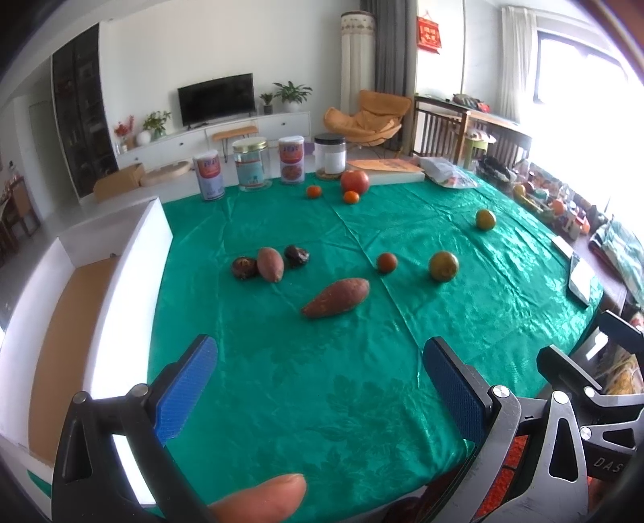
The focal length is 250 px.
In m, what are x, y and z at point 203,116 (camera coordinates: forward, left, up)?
(2.232, 1.319, 1.716)

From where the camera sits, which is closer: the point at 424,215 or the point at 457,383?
the point at 457,383

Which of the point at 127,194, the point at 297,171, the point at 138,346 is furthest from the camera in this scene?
the point at 127,194

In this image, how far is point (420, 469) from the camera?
16.9cm

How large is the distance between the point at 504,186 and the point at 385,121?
4.590 ft

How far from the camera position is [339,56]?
2197mm

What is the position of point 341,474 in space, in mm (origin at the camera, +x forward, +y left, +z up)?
(173, -20, -197)

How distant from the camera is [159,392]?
0.063 metres

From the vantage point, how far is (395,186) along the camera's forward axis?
24.27 inches

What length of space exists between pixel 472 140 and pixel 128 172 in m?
3.302

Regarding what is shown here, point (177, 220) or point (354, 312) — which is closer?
point (354, 312)

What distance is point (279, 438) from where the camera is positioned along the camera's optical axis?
0.202m

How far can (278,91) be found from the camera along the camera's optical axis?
2321 millimetres

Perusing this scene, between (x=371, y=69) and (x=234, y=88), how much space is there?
1.566 metres

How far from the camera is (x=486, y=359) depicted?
0.253 meters

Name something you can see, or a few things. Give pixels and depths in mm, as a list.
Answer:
- large sweet potato [336,297]: 303 mm
- white box [120,290]: 225 mm
- apple [354,181]: 540 mm
- worktop [362,402]: 231 mm
- small reddish fruit [387,262]: 361 mm
- smaller sweet potato [270,264]: 345 mm

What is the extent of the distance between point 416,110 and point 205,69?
2.347 m

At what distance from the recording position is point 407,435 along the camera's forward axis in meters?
0.199
